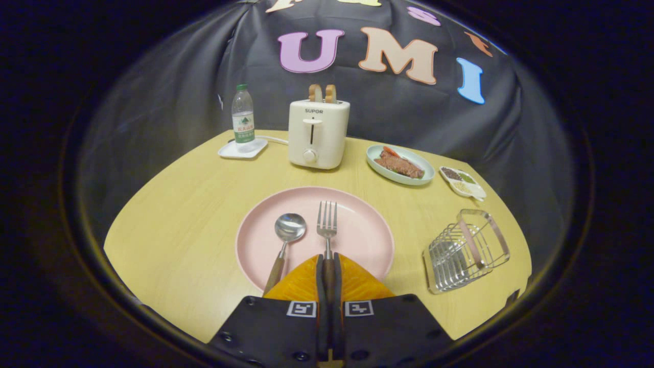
Question: What's the camera depth reading for the small white tray at (242, 148)?
Answer: About 17.1 in

Question: Tell me how far into the scene point (403, 135) sits, measured from the camera.
Answer: About 26.1 in

Question: Check whether the camera can see a white toaster. (yes/no)
Answer: Yes

Question: Where in the image do you see the pink plate, and how far from the camera (in inches)?
Answer: (368, 239), 9.2 in

Question: Find the distance between point (331, 97) and the camera.
Answer: About 13.7 in

